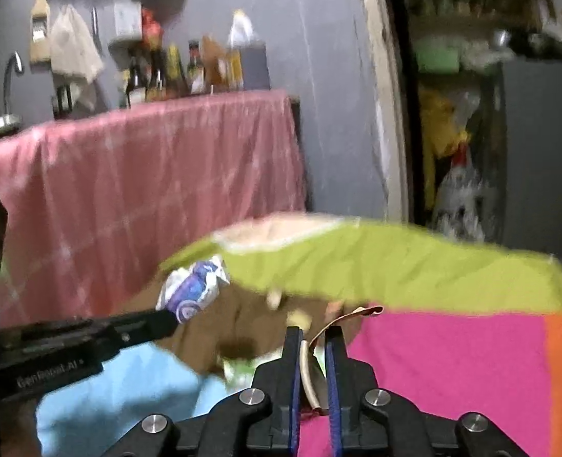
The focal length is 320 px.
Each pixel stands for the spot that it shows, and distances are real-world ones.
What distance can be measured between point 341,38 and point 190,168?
0.52 m

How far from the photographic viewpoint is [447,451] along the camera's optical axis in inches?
2.13

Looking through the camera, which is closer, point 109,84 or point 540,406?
point 540,406

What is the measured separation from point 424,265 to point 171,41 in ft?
3.50

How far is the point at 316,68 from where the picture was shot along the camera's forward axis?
29.28 inches

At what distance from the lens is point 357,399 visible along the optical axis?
2.96 inches

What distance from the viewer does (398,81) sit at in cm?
69.8

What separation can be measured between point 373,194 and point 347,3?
51.6 cm

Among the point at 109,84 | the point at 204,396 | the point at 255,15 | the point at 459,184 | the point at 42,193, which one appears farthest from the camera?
the point at 459,184

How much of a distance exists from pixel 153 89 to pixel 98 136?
0.51 meters

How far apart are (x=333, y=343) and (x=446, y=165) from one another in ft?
5.55

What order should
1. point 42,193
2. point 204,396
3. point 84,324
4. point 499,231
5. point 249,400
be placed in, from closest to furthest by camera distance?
point 249,400 < point 84,324 < point 204,396 < point 42,193 < point 499,231

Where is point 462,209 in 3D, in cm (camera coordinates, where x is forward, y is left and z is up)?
(143.4, -93.0, 11.2)

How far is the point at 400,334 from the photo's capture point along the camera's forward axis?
0.784ft

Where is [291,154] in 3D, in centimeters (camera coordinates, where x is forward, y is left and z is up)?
(74.6, -2.3, 17.8)

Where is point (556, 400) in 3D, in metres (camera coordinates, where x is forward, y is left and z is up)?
(0.125, -0.182, -0.111)

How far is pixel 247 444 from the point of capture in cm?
6.3

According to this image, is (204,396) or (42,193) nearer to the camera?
(204,396)

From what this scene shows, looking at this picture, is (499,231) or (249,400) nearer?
(249,400)

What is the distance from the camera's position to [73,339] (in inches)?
4.62

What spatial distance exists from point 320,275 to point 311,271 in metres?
0.02

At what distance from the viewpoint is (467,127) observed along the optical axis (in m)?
1.41

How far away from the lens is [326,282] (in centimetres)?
34.6
